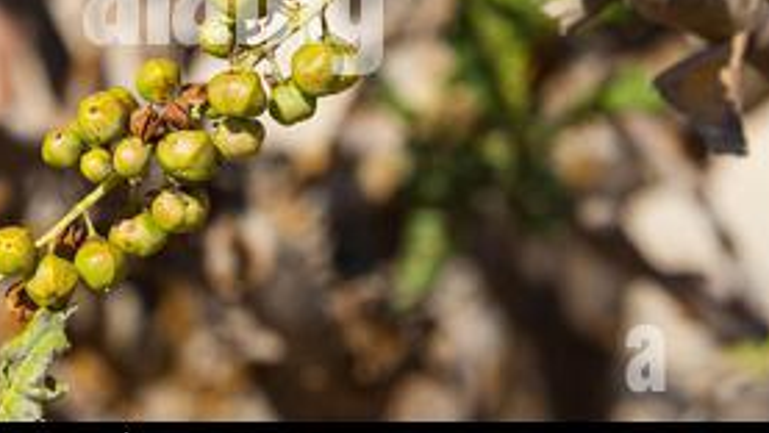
depth of the cluster of green berry seen at 187,115
about 35 cm
Say the depth of pixel 262,95.
about 34 cm
For this image, determine the depth of pixel 51,253.
about 35 cm
